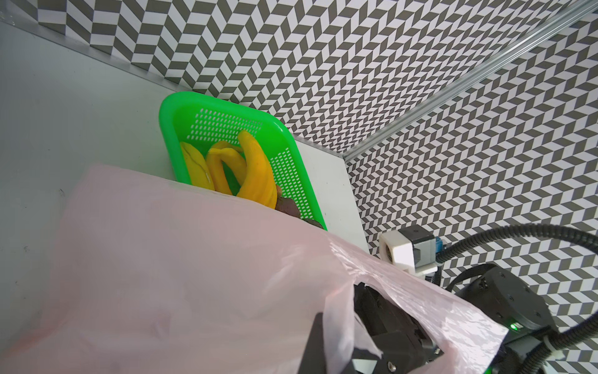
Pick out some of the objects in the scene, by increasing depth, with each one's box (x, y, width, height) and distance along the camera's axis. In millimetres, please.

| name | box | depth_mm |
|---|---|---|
| yellow banana | [180, 142, 34, 48] | 356 |
| yellow banana | [237, 130, 39, 78] | 359 |
| green plastic basket | [159, 92, 167, 137] | 375 |
| yellow banana | [206, 148, 26, 47] | 390 |
| yellow banana | [210, 148, 37, 37] | 405 |
| brown object | [275, 197, 26, 21] | 446 |

